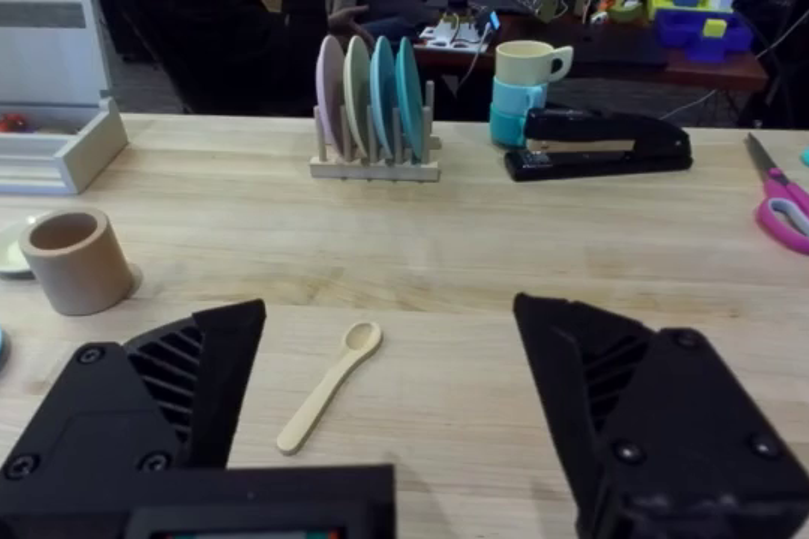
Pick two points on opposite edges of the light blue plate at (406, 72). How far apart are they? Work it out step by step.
Actual size ≈ 10.8 cm
Opposite edges: (405, 38), (413, 159)
Size in the image = √((413 − 405)² + (159 − 38)²) = 121 px
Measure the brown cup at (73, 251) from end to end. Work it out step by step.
Actual size ≈ 8.0 cm
Opposite edges: (54, 213), (103, 310)
Size in the image = √((103 − 54)² + (310 − 213)²) = 109 px
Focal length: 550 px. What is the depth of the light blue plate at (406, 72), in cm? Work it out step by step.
Distance from the camera = focal length × actual size / size in the image = 550 × 10.8 / 121 = 49.1 cm
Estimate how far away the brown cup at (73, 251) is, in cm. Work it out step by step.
Distance from the camera = focal length × actual size / size in the image = 550 × 8.0 / 109 = 40.4 cm
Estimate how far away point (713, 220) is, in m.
0.483
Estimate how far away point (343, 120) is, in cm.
51.2
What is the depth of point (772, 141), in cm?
59.3
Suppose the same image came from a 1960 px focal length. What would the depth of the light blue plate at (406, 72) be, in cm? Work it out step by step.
Distance from the camera = focal length × actual size / size in the image = 1960 × 10.8 / 121 = 174.9 cm
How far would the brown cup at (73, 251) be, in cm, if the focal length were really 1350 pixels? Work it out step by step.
Distance from the camera = focal length × actual size / size in the image = 1350 × 8.0 / 109 = 99.1 cm
